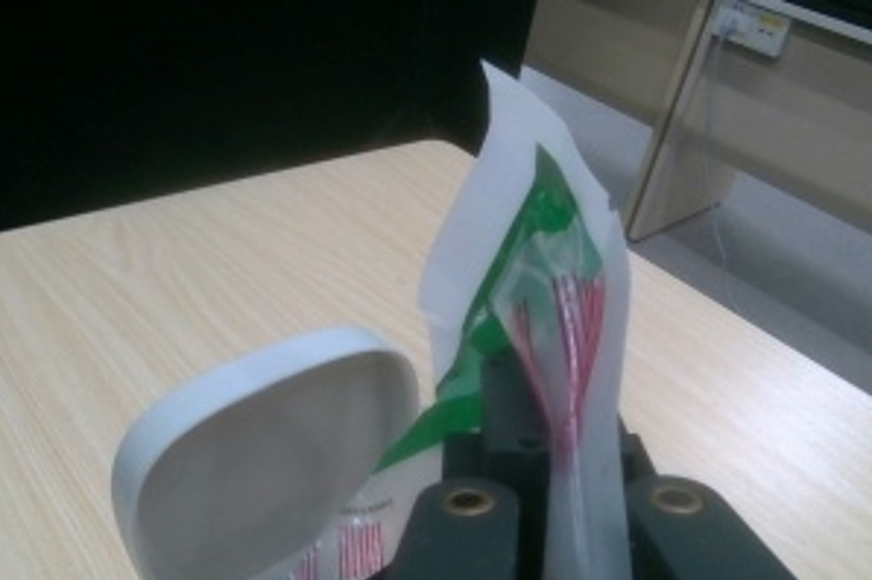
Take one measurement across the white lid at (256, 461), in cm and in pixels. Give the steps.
Physical size ≈ 7.0 cm
Edge pixels: (127, 542), (407, 367)
Size in the image = √((407 - 127)² + (542 - 367)²) = 330 px
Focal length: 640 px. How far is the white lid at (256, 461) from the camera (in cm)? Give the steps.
Depth = focal length × physical size / size in the image = 640 × 7.0 / 330 = 13.6 cm
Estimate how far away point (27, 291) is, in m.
0.40
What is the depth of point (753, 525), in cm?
35.6
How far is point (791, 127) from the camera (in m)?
1.54
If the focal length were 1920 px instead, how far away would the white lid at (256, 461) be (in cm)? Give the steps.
Depth = focal length × physical size / size in the image = 1920 × 7.0 / 330 = 40.7 cm
